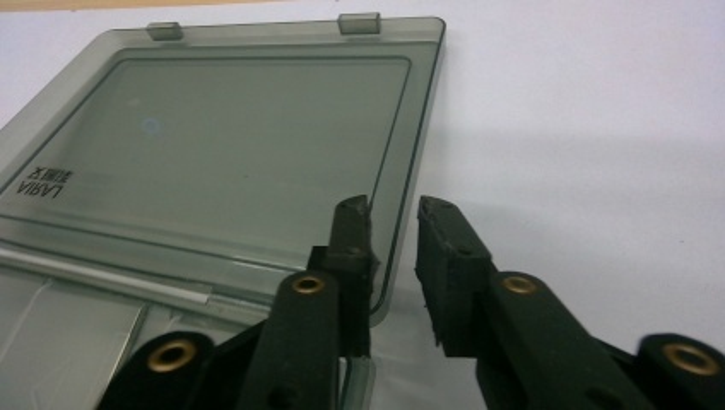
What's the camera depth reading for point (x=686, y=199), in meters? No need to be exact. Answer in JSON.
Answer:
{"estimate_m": 0.12}
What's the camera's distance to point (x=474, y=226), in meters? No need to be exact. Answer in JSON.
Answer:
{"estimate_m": 0.13}
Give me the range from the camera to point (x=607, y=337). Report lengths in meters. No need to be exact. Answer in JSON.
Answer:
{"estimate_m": 0.11}
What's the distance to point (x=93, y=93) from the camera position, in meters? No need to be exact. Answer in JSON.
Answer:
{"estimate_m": 0.21}
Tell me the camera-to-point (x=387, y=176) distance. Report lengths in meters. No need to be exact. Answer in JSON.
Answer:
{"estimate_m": 0.14}
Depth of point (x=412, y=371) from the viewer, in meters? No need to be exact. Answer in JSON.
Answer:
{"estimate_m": 0.12}
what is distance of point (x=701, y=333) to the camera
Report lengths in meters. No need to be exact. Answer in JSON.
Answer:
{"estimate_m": 0.10}
